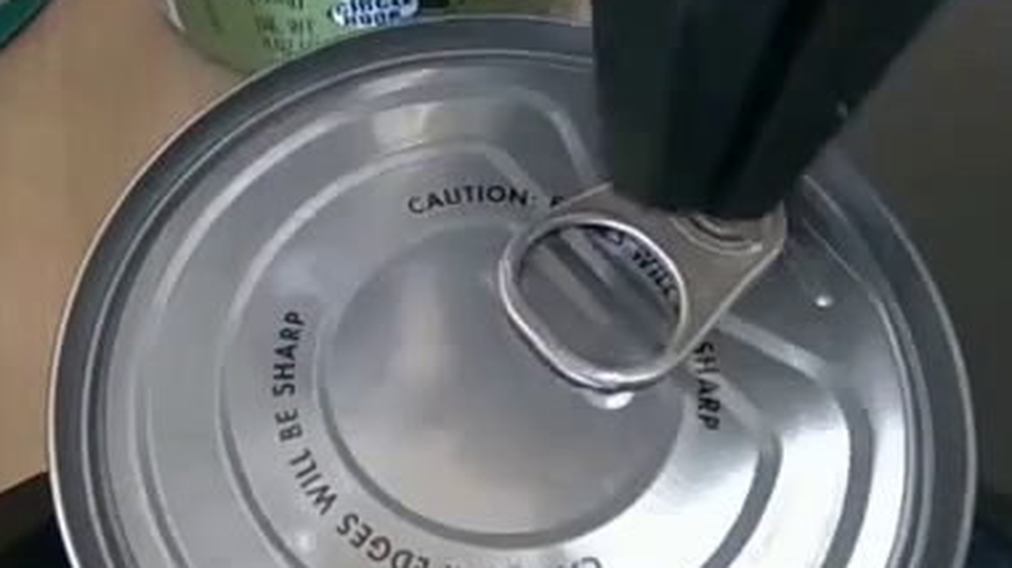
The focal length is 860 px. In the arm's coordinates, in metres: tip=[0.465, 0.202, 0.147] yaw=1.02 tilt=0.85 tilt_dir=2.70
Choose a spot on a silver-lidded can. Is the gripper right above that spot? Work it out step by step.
Silver-lidded can: at (508, 420)
Where the gripper would land: (488, 471)
Error right in the image: about 0.004 m
Error up in the image: about -0.006 m, after correcting for the viewing angle (in raw pixels, the point is above the landing spot)
Image right, in the arm's axes = (cos(yaw), sin(yaw)) = (cos(1.02), sin(1.02)) = (0.523, 0.852)
Image up, in the arm's axes = (-sin(yaw), cos(yaw)) = (-0.852, 0.523)
Move = error right * image right + error up * image up = 0.004 * (0.523, 0.852) + (-0.006) * (-0.852, 0.523) = (0.007, 0.000) m
Goal = tip + move = (0.465, 0.202) + (0.007, 0.000) = (0.472, 0.202) m
Length of the move = sqrt(0.007^2 + 0.000^2) = 0.007 m
Lined up (within 0.02 m)? 0.007 < 0.02, so yes
